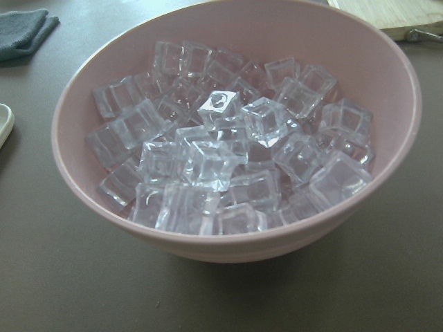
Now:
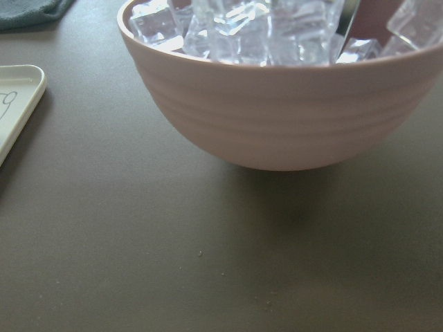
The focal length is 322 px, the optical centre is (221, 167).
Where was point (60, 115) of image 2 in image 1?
[26, 155]
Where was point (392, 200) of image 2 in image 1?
[355, 241]
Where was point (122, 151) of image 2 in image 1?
hidden
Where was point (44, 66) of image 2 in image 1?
[13, 102]
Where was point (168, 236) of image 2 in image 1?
[125, 284]
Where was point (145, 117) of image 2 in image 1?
hidden
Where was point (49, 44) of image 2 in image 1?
[20, 80]
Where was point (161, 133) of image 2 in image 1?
hidden
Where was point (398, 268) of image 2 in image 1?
[359, 316]
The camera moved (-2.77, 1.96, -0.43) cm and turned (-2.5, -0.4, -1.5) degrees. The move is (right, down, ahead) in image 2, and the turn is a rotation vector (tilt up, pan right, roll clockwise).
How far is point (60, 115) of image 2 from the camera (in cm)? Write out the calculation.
In image 1: (26, 155)
Lens distortion: small
With the camera's turn undone = (26, 155) rotated by (2.5, 0.4, 1.5) degrees = (29, 136)
Parallax in x = 29 - 60 = -31 px
Pixels from centre = 29 - 221 = -192 px
Depth = (focal length * move right - pixels from centre * move ahead) / parallax = (322 * (-2.77) - (-192) * (-0.43)) / (-31) = (-891.94 - 82.56) / (-31) = -974.5 / (-31) = 31.4 cm
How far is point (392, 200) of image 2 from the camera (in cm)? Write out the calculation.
In image 1: (355, 241)
Lens distortion: small
With the camera's turn undone = (355, 241) rotated by (2.5, 0.4, 1.5) degrees = (355, 230)
Parallax in x = 355 - 392 = -37 px
Pixels from centre = 355 - 221 = 134 px
Depth = (focal length * move right - pixels from centre * move ahead) / parallax = (322 * (-2.77) - 134 * (-0.43)) / (-37) = (-891.94 - (-57.62)) / (-37) = -834.32 / (-37) = 22.5 cm
